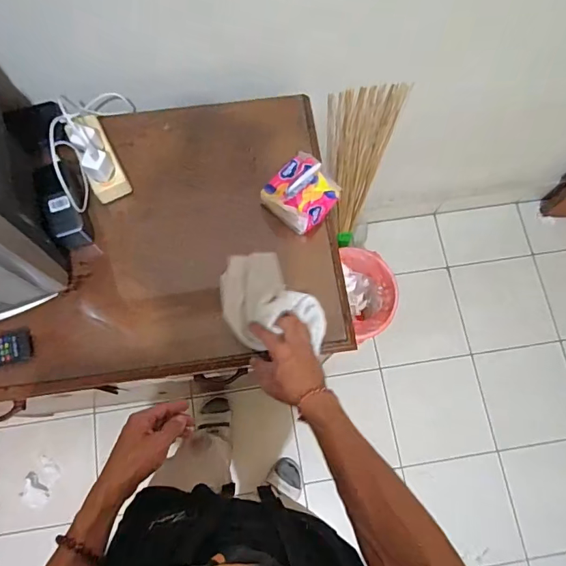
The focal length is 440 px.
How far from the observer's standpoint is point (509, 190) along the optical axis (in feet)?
5.157

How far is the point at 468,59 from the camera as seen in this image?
141.9 cm

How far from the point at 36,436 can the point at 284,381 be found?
107.6 centimetres

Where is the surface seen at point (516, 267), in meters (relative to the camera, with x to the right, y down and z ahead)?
(0.849, -0.054, 1.614)

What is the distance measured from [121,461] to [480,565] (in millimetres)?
1259

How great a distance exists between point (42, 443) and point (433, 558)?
50.27 inches

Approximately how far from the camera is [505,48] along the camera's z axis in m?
1.409

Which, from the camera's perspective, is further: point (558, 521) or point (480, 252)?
point (480, 252)

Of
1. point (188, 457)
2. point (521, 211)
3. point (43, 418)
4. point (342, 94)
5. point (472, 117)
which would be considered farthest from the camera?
point (521, 211)

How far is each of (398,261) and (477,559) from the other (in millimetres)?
960

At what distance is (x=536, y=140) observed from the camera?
1.500m

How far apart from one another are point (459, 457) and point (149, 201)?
1157 millimetres

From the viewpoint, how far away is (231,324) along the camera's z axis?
668mm

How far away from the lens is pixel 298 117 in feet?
2.612

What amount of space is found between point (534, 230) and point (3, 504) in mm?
2006

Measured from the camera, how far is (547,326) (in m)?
1.514

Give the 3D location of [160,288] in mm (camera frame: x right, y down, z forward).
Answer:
(-253, 13, 892)

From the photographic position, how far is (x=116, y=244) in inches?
33.13

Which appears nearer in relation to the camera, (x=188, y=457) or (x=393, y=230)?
(x=188, y=457)

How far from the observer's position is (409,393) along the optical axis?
135.4 cm

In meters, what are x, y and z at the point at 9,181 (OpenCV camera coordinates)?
(-0.356, -0.131, 0.567)

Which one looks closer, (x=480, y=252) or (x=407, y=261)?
(x=407, y=261)

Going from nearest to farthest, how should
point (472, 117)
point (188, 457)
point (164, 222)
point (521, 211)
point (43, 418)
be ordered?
point (188, 457) < point (164, 222) < point (43, 418) < point (472, 117) < point (521, 211)
